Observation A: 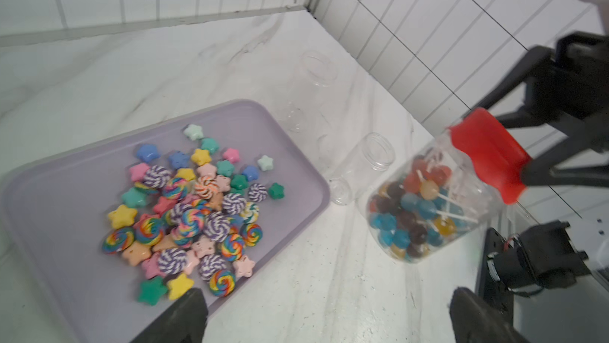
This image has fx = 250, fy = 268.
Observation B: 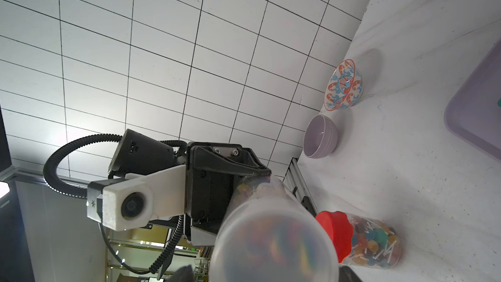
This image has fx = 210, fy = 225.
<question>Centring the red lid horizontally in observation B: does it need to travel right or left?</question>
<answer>Left.</answer>
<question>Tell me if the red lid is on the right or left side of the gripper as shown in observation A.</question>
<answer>Right.</answer>
